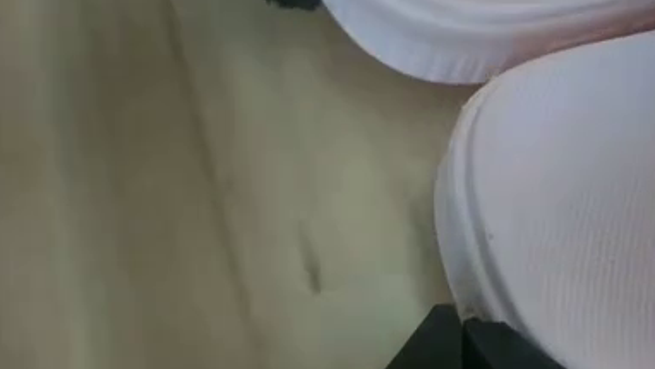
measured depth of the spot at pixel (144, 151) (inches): 5.6
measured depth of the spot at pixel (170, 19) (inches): 6.2
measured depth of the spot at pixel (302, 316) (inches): 4.9
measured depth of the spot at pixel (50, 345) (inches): 4.9
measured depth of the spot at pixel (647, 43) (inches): 4.4
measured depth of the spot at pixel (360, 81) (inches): 5.8
